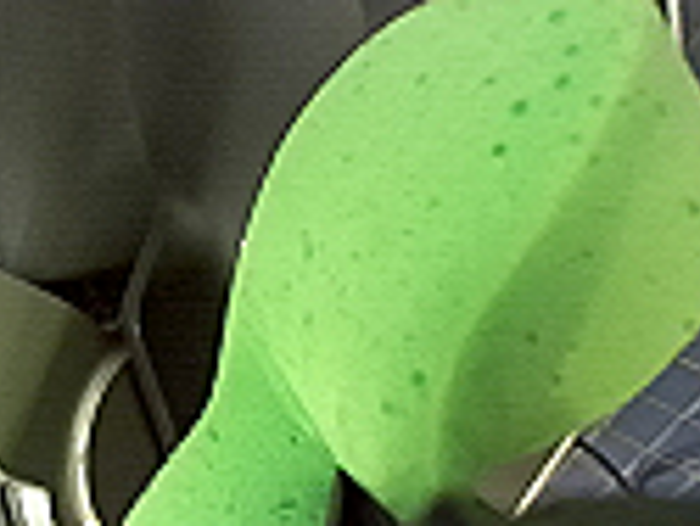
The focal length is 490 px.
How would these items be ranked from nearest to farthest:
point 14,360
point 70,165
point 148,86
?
point 14,360, point 148,86, point 70,165

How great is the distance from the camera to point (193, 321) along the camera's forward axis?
0.241 metres

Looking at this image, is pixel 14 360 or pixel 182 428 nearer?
pixel 14 360

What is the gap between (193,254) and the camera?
24.2 cm

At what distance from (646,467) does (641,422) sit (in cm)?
5.7

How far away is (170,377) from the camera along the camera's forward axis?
23.1cm

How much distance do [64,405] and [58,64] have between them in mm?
215

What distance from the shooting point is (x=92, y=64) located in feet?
0.924

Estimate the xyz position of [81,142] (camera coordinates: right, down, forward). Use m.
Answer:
(-0.170, -0.077, 0.293)

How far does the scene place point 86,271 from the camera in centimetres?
31.3

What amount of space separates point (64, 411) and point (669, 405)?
1.902ft

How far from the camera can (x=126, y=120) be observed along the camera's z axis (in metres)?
0.280

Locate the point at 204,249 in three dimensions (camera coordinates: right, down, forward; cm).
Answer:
(-7.4, -0.7, 24.3)

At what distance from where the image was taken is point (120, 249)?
300mm

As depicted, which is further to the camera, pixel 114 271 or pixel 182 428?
pixel 114 271

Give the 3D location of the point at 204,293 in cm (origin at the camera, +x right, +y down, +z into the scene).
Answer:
(-7.5, 1.6, 24.4)

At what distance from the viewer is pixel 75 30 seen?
28.2 cm

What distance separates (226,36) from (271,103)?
0.037m

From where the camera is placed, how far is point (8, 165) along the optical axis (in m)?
0.313

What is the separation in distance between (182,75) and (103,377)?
150mm

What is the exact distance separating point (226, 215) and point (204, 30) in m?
0.087

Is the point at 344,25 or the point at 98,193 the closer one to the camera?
the point at 344,25

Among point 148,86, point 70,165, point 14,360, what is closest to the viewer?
point 14,360
